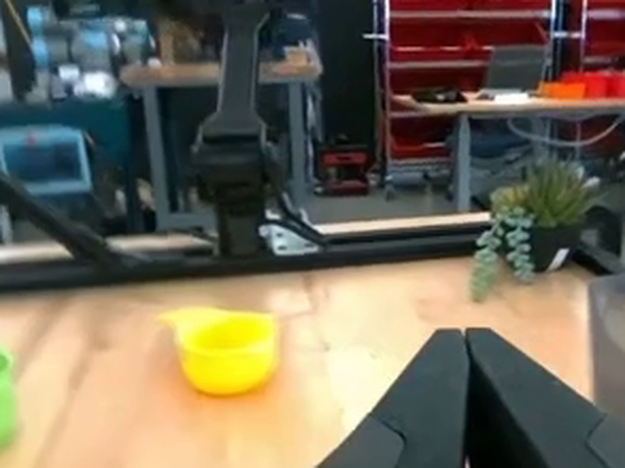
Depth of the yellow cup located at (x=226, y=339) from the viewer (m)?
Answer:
0.514
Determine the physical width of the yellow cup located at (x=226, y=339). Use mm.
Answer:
68
